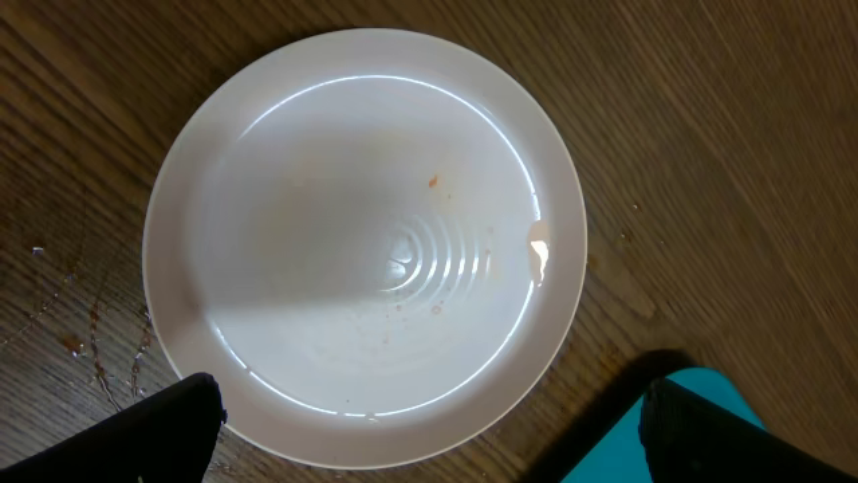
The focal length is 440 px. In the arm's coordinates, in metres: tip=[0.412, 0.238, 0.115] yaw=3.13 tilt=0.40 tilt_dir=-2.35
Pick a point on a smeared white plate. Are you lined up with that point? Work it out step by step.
Smeared white plate: at (365, 236)
Where the gripper would land: (359, 275)
Error right in the image ≈ 0.003 m
Error up in the image ≈ 0.017 m
Image right, in the arm's axes = (cos(yaw), sin(yaw)) = (cos(3.13), sin(3.13)) = (-1.000, 0.012)
Image up, in the arm's axes = (-sin(yaw), cos(yaw)) = (-0.012, -1.000)
Move = error right · image right + error up · image up = 0.003 · (-1.000, 0.012) + 0.017 · (-0.012, -1.000) = (-0.003, -0.017) m
New position = tip + move = (0.412, 0.238) + (-0.003, -0.017) = (0.409, 0.221) m
Distance to move = √((-0.003)² + (-0.017)²) = 0.017 m
Lined up (within 0.02 m)? 0.017 < 0.02, so yes
